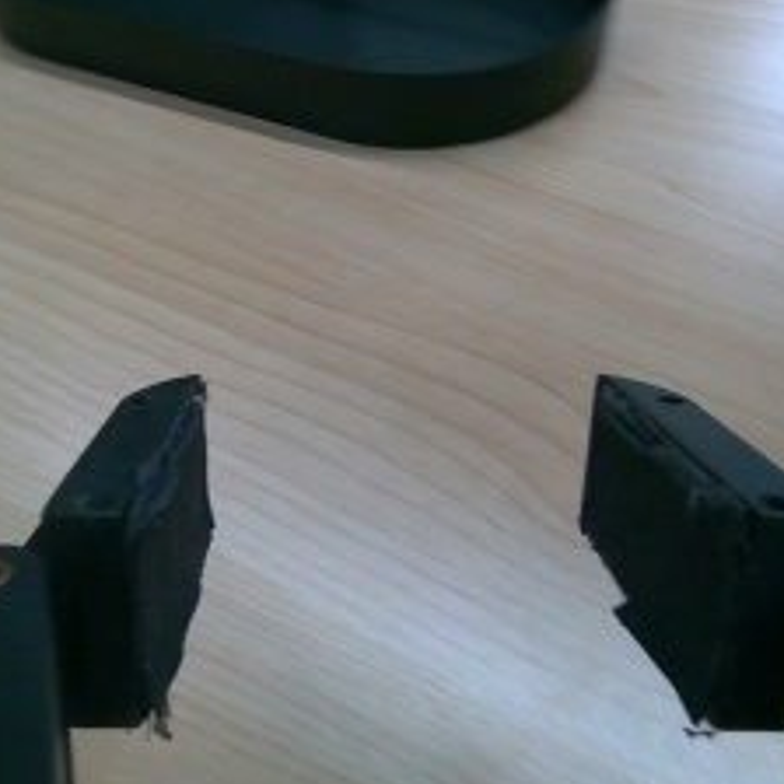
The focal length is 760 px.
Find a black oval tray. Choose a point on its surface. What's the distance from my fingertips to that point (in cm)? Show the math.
Where the fingertips would meet: pixel (391, 432), depth: about 11.2 cm
Black oval tray: pixel (309, 29), depth: about 32.5 cm
Forward = object depth - fingertip depth = 32.5 - 11.2 = 21.3 cm
Right of the fingertips: about -1.8 cm
Down from the fingertips: about -16.0 cm
Straight-line distance = sqrt(forward^2 + right^2 + down^2) = sqrt(21.3^2 + (-1.8)^2 + (-16.0)^2) = 26.7 cm
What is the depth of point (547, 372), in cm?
21.1
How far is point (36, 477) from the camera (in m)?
0.20
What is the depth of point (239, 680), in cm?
16.7
